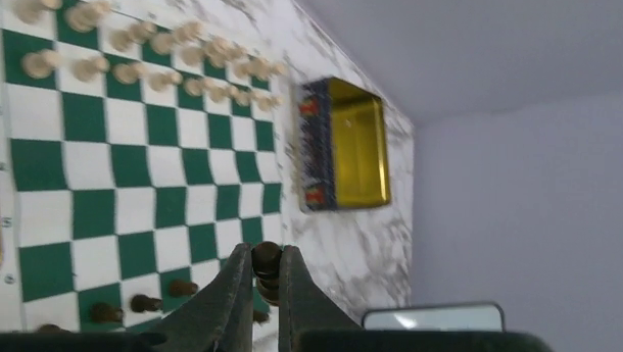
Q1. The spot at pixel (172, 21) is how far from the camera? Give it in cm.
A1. 42 centimeters

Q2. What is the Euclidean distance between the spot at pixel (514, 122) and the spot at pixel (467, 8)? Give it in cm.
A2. 34 centimeters

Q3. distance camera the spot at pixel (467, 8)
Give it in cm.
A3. 62 centimeters

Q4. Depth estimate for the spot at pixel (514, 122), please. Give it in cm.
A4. 89 centimeters

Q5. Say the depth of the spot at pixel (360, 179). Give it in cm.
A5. 70 centimeters

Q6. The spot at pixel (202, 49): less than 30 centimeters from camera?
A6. No

